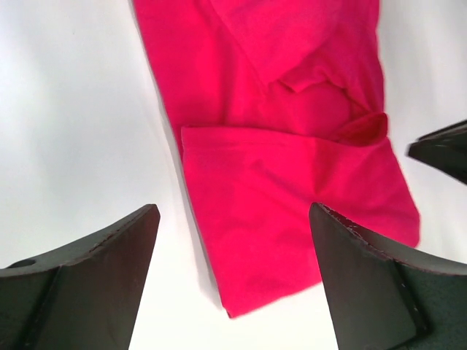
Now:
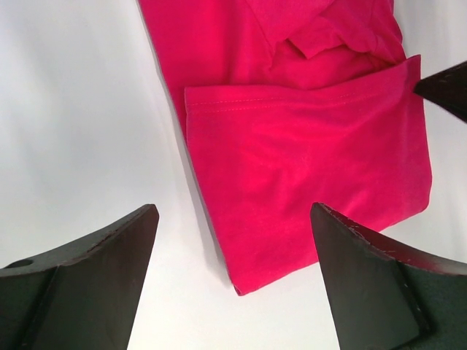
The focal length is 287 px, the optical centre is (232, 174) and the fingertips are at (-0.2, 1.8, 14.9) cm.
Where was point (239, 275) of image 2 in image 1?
[230, 298]
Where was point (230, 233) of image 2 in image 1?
[223, 258]
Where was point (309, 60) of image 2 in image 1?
[298, 96]
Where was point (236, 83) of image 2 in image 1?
[231, 124]
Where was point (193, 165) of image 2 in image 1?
[189, 195]
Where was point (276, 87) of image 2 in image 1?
[268, 130]
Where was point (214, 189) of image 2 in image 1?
[209, 217]
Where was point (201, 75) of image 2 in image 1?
[199, 114]
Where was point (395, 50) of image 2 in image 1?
[372, 94]
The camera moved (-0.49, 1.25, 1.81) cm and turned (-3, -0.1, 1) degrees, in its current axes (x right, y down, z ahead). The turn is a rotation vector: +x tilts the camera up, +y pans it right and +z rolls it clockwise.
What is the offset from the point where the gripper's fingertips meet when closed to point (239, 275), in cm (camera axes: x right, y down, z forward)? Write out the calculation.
Match in image 1: (230, 298)
Lens distortion: small
Without the rotation = (230, 298) rotated by (3, 0.1, -1) degrees = (233, 281)
Parallax in x = 233 − 239 = -6 px, too small to triangulate
Estimated depth ≈ 23.7 cm
Right of the camera = (x − centre x) × depth ÷ focal length = (239 − 232) × 23.7 ÷ 287 = 0.6 cm
Down from the camera = (y − centre y) × depth ÷ focal length = (275 − 174) × 23.7 ÷ 287 = 8.3 cm
From the fingertips = (right, down, depth) − fingertips = (0.6, 8.3, 23.7) − (-0.2, 1.8, 14.9) = (0.8, 6.5, 8.8) cm
Between the fingers? no
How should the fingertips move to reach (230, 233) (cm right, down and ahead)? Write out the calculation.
Match in image 1: (223, 258)
Lens distortion: small
Without the rotation = (223, 258) rotated by (3, 0.1, -1) degrees = (225, 242)
Parallax in y = 242 − 233 = 9 px, too small to triangulate
Estimated depth ≈ 23.7 cm
Right of the camera = (x − centre x) × depth ÷ focal length = (230 − 232) × 23.7 ÷ 287 = -0.2 cm
Down from the camera = (y − centre y) × depth ÷ focal length = (233 − 174) × 23.7 ÷ 287 = 4.9 cm
From the fingertips = (right, down, depth) − fingertips = (-0.2, 4.9, 23.7) − (-0.2, 1.8, 14.9) = (0.0, 3.1, 8.8) cm
Between the fingers? no
